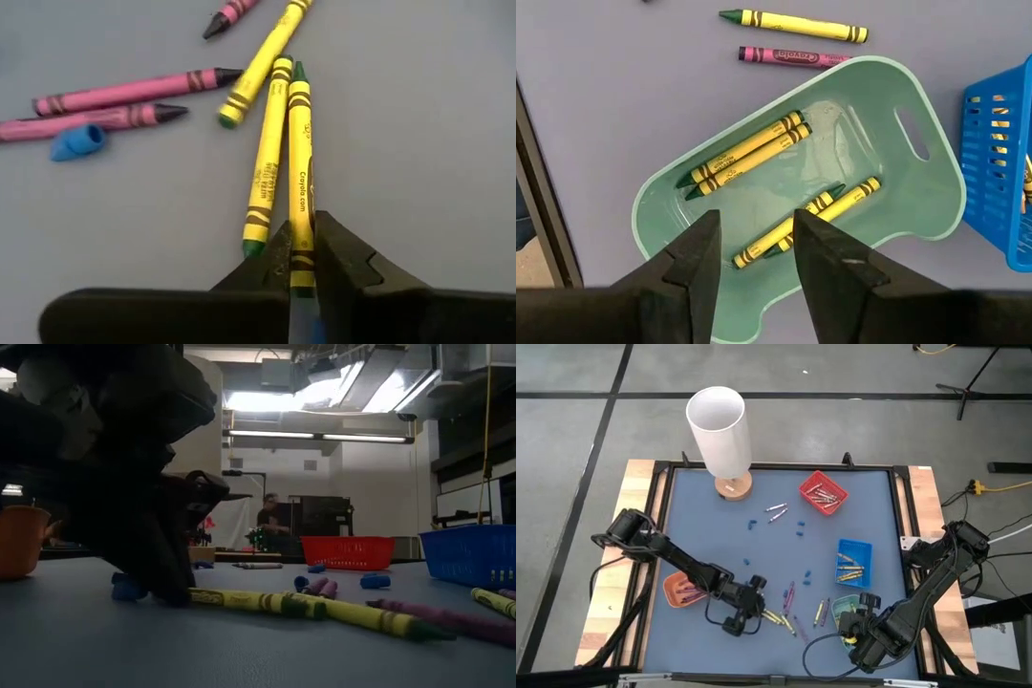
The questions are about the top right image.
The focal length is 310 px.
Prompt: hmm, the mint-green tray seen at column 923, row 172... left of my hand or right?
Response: right

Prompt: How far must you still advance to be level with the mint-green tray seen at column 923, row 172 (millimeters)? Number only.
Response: 65

